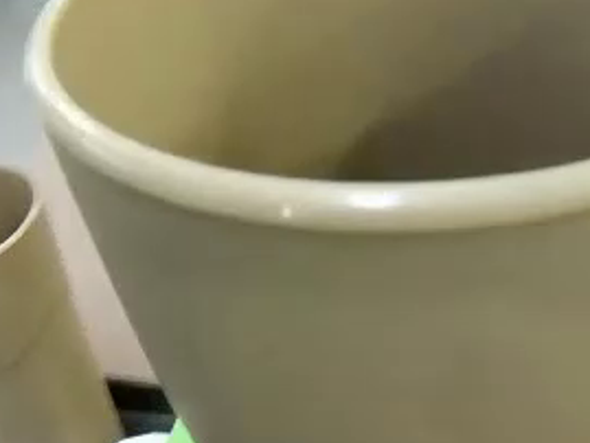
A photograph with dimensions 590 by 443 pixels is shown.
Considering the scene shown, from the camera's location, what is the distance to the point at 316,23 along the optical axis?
0.117m

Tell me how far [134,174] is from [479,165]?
0.077 metres

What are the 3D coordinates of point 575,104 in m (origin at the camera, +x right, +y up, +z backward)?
(0.041, 0.017, -0.111)

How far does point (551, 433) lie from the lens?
0.235ft

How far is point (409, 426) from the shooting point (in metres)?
0.071

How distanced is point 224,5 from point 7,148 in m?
2.650

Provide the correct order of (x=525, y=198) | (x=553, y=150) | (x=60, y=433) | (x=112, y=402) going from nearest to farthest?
(x=525, y=198), (x=553, y=150), (x=60, y=433), (x=112, y=402)

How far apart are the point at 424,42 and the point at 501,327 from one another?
0.221 feet

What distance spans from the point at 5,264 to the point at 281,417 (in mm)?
247

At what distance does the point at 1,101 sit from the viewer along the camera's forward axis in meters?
2.891

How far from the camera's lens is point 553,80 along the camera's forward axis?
0.369 ft

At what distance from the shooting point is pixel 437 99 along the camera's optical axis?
124 millimetres

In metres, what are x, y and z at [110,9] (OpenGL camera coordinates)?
(-0.023, 0.025, -0.093)

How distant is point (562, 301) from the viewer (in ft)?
0.199

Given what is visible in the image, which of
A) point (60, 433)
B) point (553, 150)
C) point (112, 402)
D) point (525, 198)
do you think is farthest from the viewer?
point (112, 402)

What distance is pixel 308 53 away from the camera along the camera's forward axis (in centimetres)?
11.9

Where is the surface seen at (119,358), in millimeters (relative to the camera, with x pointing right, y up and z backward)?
(-106, -82, -468)

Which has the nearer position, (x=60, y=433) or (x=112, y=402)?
(x=60, y=433)

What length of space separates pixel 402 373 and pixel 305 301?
1.1 cm

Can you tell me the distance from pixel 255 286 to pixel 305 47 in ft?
0.205

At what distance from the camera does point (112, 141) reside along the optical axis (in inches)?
2.60

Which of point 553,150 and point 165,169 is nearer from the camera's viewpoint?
point 165,169
